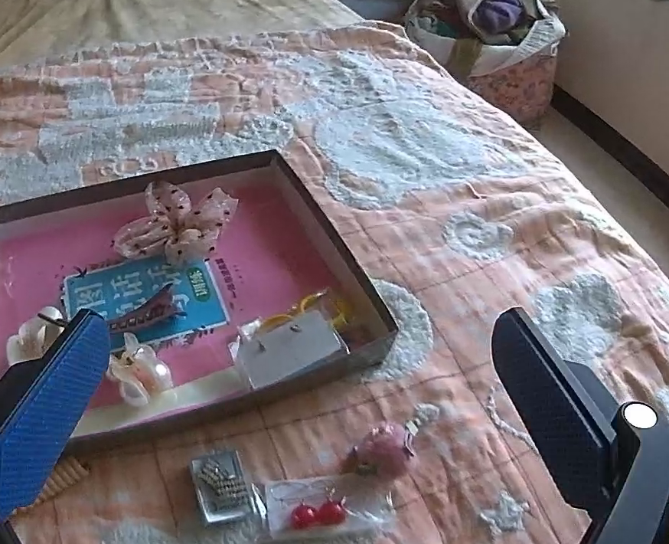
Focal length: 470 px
i need the depth for the quilt at (x=452, y=174)
No need to be exact.
Answer:
The camera is 0.51 meters from the quilt at (x=452, y=174).
Q: distance between the spot at pixel (x=153, y=152) and the polka-dot bow at (x=177, y=220)? No need to be exact.
Answer:
About 0.14 meters.
distance from the spot at pixel (x=643, y=243) to the quilt at (x=452, y=174)? No need to be exact.
Answer:
I get 1.17 meters.
Depth reading at the spot at pixel (x=21, y=313)? No need to be exact.
Answer:
0.32 meters from the camera.
Tell me if the polka-dot bow at (x=177, y=220) is nearer to the camera than 0.87 meters. (yes/no)
Answer:
Yes.
